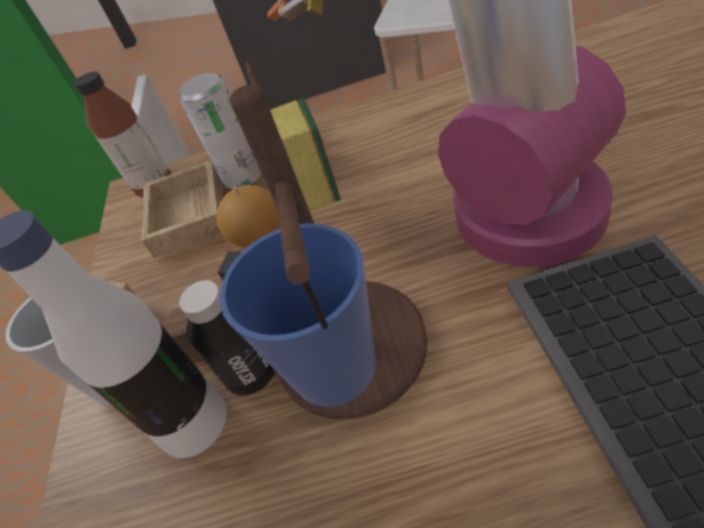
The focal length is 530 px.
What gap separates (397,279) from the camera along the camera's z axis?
0.499 m

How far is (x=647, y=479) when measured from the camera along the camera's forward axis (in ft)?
1.086

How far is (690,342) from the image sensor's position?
0.380 meters

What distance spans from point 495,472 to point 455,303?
0.476 ft

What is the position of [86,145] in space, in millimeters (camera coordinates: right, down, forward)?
(-924, -413, 1806)

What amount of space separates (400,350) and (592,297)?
6.12 inches

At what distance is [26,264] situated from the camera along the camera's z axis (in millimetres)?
281

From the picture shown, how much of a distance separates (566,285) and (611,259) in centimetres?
4.8

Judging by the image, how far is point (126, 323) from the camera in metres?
0.332

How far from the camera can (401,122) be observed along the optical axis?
2.179 feet

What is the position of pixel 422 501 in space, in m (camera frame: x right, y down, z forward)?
(0.047, 0.159, 0.368)

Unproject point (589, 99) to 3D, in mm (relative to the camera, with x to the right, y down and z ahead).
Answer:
(181, -127, 405)

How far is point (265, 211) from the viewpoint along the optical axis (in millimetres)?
534

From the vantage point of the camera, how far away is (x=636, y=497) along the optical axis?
1.082ft

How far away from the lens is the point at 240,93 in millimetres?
277

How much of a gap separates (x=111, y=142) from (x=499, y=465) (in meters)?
0.539
